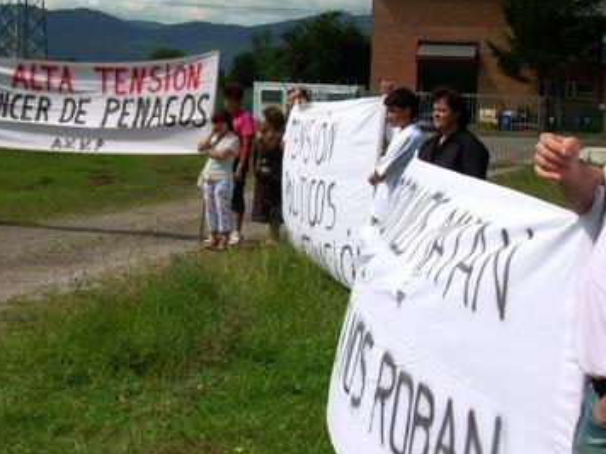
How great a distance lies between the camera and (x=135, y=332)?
7283 millimetres

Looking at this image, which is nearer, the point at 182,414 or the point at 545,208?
the point at 545,208

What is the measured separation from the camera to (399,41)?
2937 inches

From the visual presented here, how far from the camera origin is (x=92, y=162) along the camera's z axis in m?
29.9

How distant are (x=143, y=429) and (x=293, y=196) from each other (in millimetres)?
5757

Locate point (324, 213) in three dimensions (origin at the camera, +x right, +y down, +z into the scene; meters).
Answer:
(0.18, -0.12, 10.30)

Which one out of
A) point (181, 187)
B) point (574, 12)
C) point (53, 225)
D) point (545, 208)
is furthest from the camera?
point (574, 12)

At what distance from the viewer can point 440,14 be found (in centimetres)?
7491

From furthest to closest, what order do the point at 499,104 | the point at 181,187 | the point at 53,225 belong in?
the point at 499,104
the point at 181,187
the point at 53,225

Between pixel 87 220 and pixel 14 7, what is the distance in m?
48.4

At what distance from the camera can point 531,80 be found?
71.6m

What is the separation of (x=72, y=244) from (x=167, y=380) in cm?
704

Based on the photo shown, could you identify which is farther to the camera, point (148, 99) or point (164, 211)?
point (164, 211)

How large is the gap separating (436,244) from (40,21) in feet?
220

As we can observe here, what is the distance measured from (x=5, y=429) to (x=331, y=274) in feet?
14.4

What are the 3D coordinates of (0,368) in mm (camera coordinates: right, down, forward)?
(-1810, 847, 6927)

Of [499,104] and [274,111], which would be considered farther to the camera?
[499,104]

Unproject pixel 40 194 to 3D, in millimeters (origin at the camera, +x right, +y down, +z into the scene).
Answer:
(-4605, -569, 20322)

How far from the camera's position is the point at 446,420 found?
12.5 ft

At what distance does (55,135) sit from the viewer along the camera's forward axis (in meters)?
15.2

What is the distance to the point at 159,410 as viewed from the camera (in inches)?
246

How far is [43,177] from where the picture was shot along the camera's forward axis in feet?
80.7

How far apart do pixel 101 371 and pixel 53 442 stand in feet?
3.79
